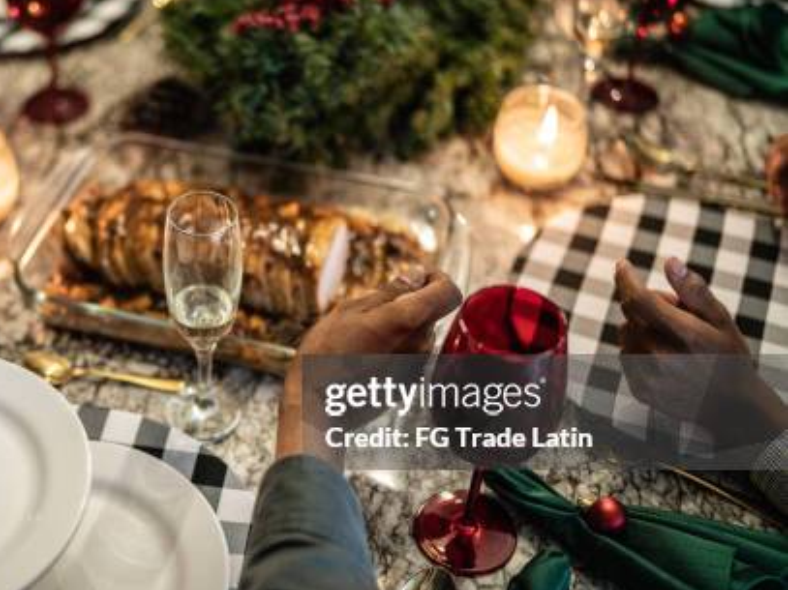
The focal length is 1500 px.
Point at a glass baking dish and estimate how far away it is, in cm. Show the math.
Location: (213, 173)
Edge pixels: (16, 242), (454, 211)
Apparent size = √((454 - 16)² + (242 - 211)²) = 439 px
Actual size ≈ 40.0 cm
Distance from the camera = focal length · actual size / apparent size = 1500 · 40.0 / 439 = 136.7 cm
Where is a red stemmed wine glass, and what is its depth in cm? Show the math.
Location: (502, 356)
Edge pixels: (455, 573), (517, 287)
Apparent size = √((517 - 455)² + (573 - 287)²) = 293 px
Actual size ≈ 20.7 cm
Distance from the camera = focal length · actual size / apparent size = 1500 · 20.7 / 293 = 106.0 cm
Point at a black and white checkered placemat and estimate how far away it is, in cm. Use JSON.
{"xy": [4, 31], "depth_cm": 162.7}
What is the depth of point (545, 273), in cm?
130.8
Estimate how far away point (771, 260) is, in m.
1.299
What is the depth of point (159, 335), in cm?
126.2
